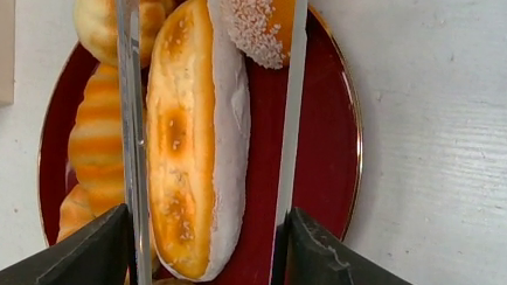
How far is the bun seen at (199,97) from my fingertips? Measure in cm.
About 17.3 cm
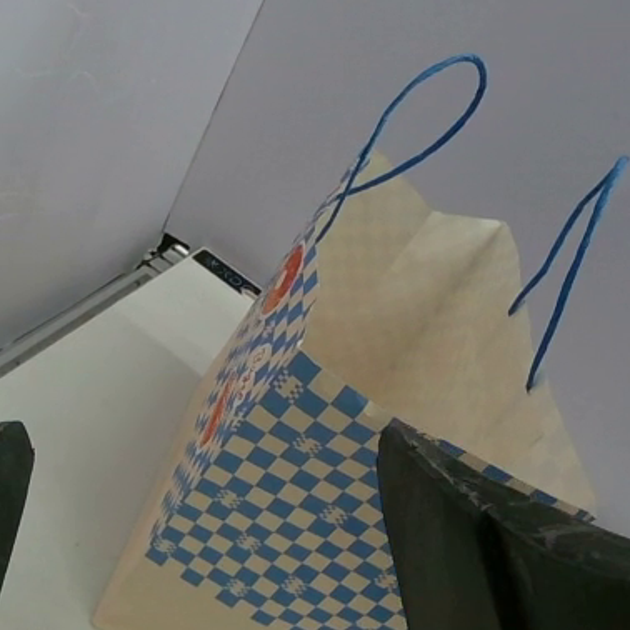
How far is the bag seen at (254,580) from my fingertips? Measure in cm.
About 23.2 cm
